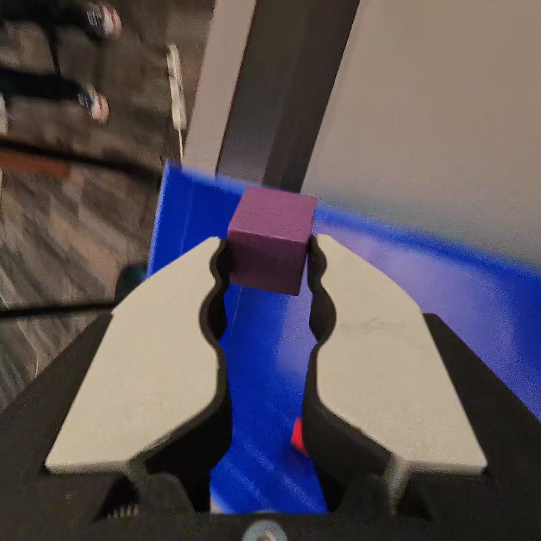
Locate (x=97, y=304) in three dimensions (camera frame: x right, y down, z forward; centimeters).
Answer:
(-72.8, 14.5, 164.2)

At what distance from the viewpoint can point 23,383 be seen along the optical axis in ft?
10.272

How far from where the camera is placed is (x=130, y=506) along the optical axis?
65 mm

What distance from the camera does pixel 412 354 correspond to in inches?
3.21

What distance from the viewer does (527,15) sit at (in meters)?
0.232

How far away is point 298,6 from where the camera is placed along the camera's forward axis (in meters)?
0.343

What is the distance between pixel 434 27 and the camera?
0.878 feet

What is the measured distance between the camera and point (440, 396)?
2.86 inches

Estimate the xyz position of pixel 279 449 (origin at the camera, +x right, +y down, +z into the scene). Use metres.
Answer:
(0.008, 0.151, 0.328)

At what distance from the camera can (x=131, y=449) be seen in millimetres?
63

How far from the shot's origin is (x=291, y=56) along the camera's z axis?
1.151 feet

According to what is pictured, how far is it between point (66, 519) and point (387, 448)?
49 millimetres

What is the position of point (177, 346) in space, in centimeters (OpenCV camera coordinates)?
(-2.0, 1.6, 8.3)
